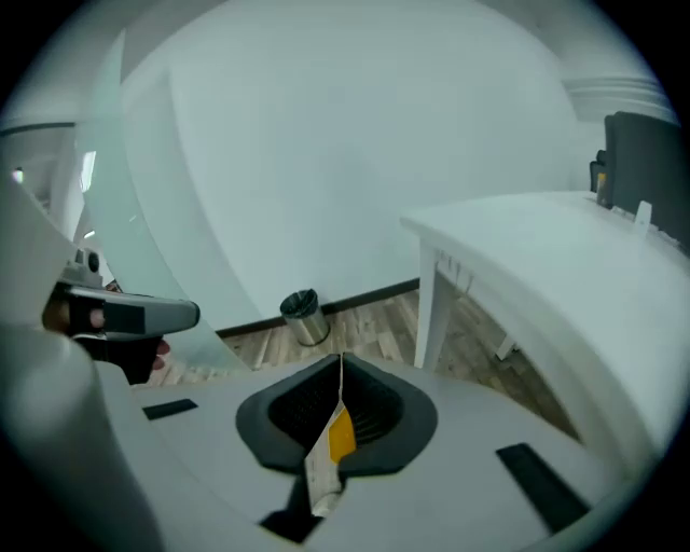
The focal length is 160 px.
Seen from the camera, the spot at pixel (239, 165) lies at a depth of 735 millimeters.
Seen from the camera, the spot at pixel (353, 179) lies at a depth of 842 millimeters.
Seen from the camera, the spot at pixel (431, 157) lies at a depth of 797 millimeters.
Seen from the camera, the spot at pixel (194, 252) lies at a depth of 914 millimeters.
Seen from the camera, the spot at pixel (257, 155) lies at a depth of 728 millimeters.
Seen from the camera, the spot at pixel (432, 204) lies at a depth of 936 millimeters.
